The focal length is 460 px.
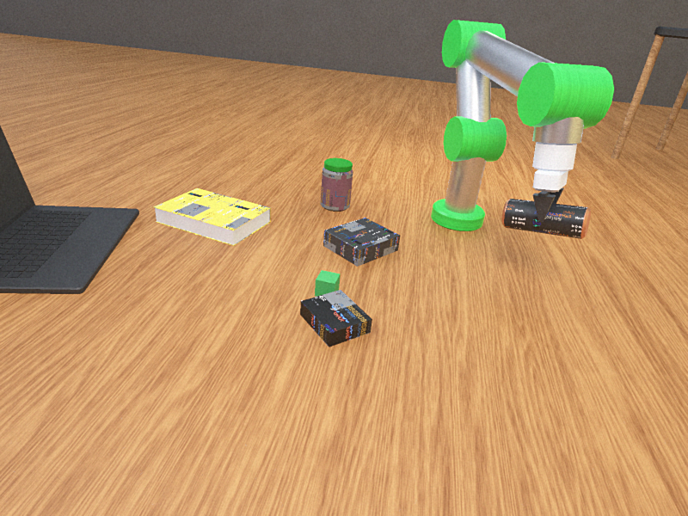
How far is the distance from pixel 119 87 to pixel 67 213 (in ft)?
5.06

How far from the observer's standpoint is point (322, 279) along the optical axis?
77.1cm

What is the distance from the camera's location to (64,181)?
113.9 cm

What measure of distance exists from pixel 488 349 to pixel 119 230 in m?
0.72

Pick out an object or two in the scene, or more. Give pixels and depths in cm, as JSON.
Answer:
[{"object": "block", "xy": [327, 283], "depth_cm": 76.6}, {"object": "book", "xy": [213, 216], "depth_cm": 95.0}, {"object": "laptop", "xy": [52, 237], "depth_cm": 86.0}, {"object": "jar", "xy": [336, 184], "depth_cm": 107.1}]

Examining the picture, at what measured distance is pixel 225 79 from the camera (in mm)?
2668

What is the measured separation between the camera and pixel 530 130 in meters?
2.13

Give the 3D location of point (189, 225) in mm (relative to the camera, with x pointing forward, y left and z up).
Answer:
(947, 317, 66)

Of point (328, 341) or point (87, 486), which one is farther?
point (328, 341)

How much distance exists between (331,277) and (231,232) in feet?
0.83

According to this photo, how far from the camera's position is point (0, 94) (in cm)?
189.0

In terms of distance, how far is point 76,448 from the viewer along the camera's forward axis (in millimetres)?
493

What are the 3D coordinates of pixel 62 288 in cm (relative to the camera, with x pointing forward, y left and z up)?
(72.6, 44.4, -4.8)

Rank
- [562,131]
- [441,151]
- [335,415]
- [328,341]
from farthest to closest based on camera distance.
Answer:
[441,151] → [562,131] → [328,341] → [335,415]

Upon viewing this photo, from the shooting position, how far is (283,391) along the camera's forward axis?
58.9cm

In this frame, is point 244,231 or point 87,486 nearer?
point 87,486

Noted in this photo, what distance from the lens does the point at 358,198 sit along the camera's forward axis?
3.938 feet

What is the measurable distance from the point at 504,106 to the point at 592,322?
2.17m
